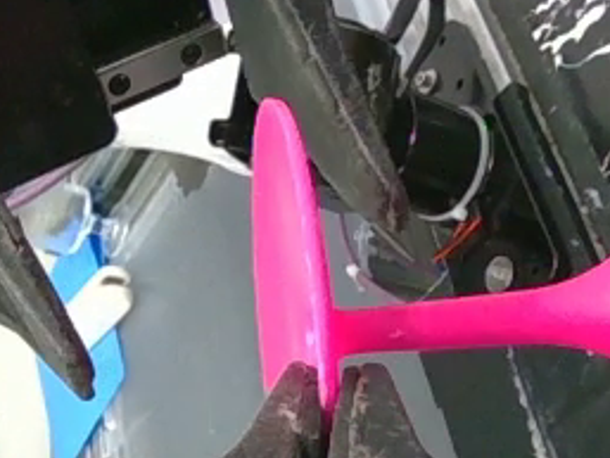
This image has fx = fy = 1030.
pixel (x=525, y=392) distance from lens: 496mm
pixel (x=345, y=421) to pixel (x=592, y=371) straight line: 378mm
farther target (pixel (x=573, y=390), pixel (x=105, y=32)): Pixel (x=573, y=390)
